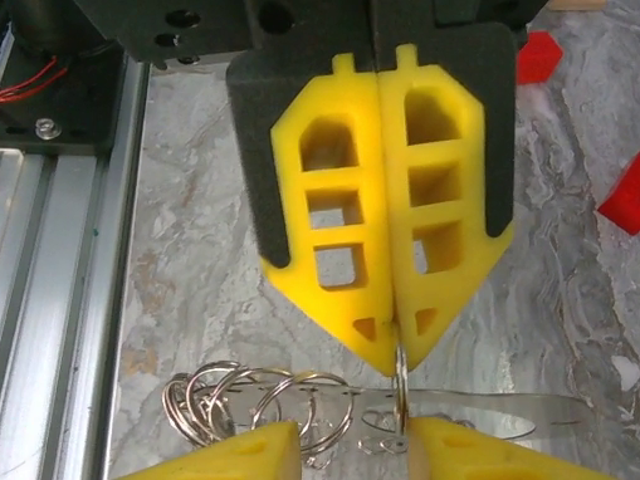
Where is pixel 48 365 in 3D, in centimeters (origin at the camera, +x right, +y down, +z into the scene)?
(-13.4, 6.2, 24.8)

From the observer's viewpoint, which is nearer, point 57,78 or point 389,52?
point 389,52

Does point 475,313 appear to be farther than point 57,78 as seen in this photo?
No

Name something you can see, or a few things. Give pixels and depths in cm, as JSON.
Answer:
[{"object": "aluminium rail", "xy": [34, 332], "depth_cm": 25.6}]

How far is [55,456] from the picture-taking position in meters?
0.228

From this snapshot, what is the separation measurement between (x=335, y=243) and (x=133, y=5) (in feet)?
0.183

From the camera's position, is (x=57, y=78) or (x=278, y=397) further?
(x=57, y=78)

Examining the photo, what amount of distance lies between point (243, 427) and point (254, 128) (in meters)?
0.192

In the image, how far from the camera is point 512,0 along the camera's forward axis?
11.2 cm

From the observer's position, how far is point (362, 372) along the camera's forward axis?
26.4 cm

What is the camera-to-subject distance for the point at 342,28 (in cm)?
8.8

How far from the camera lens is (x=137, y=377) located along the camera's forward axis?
0.249m

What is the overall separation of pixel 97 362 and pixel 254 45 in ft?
0.703

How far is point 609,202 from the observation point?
1.113 ft

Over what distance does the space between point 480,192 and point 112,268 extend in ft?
0.784

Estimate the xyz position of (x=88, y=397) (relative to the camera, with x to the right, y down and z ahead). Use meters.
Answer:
(-0.113, 0.077, 0.243)

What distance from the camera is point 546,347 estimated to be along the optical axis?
0.286 meters

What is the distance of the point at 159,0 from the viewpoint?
3.56 inches
